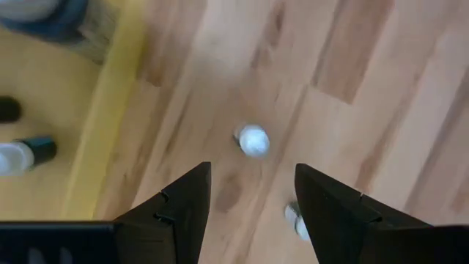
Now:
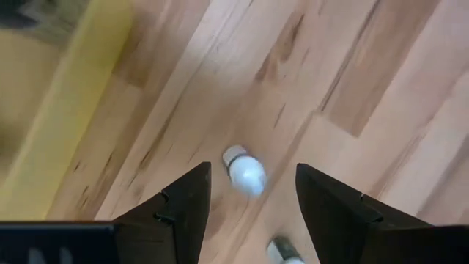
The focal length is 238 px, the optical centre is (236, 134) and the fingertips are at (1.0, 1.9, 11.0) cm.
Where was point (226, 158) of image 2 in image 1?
[236, 134]
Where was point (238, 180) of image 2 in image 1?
[250, 152]
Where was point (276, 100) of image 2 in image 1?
[272, 80]
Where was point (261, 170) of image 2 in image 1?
[270, 140]
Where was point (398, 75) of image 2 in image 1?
[378, 45]
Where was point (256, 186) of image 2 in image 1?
[267, 155]
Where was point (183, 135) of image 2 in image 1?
[197, 121]
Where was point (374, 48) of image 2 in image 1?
[352, 26]
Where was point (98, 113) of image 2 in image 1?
[127, 113]
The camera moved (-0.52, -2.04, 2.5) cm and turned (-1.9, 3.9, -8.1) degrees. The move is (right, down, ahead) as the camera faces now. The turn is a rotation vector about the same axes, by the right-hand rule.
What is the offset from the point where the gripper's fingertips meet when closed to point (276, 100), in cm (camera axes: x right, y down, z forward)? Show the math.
Match in image 1: (272, 80)
Lens distortion: small
Without the rotation = (272, 80) rotated by (1.9, -3.9, 8.1) degrees = (264, 77)
Parallax in y = 77 - 100 = -23 px
Pixels from centre = 77 - 134 = -57 px
Depth = (focal length * move down - pixels from centre * move ahead) / parallax = (238 * (-2.04) - (-57) * 2.5) / (-23) = (-485.52 - (-142.5)) / (-23) = -343.02 / (-23) = 14.9 cm
Right of the camera = (x - centre x) * depth / focal length = (276 - 236) * 14.9 / 238 = 2.5 cm
Down from the camera = (y - centre y) * depth / focal length = (100 - 134) * 14.9 / 238 = -2.1 cm
From the fingertips = (right, down, depth) - fingertips = (2.5, -2.1, 14.9) - (1.0, 1.9, 11.0) = (1.5, -4.0, 3.9) cm
Between the fingers? no
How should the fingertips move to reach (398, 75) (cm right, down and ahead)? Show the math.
Match in image 1: (378, 45)
Lens distortion: small
Without the rotation = (378, 45) rotated by (1.9, -3.9, 8.1) degrees = (370, 59)
Parallax in x = 370 - 398 = -28 px
Pixels from centre = 370 - 236 = 134 px
Depth = (focal length * move right - pixels from centre * move ahead) / parallax = (238 * (-0.52) - 134 * 2.5) / (-28) = (-123.76 - 335) / (-28) = -458.76 / (-28) = 16.4 cm
Right of the camera = (x - centre x) * depth / focal length = (398 - 236) * 16.4 / 238 = 11.2 cm
Down from the camera = (y - centre y) * depth / focal length = (75 - 134) * 16.4 / 238 = -4.1 cm
From the fingertips = (right, down, depth) - fingertips = (11.2, -4.1, 16.4) - (1.0, 1.9, 11.0) = (10.2, -6.0, 5.4) cm
Between the fingers? no
